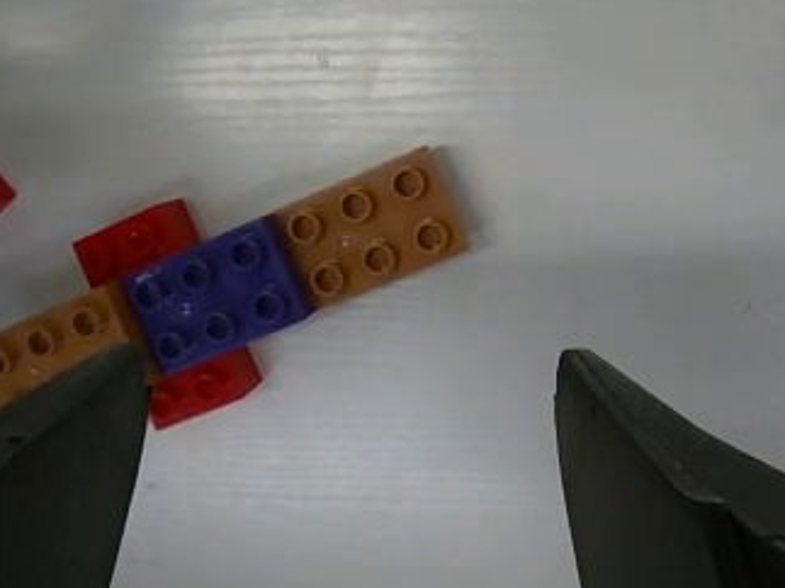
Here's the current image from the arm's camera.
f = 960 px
Query: Hooking the blue-purple brick at (224, 292) and towing it rightward across the picture would take it which way, away from the centre or toward the centre?
Result: toward the centre
Query: Which way would a fan aimed from the orange-brown brick at (392, 219) at the blue-purple brick at (224, 292) push the air, left or right as seen by the camera?
Result: left
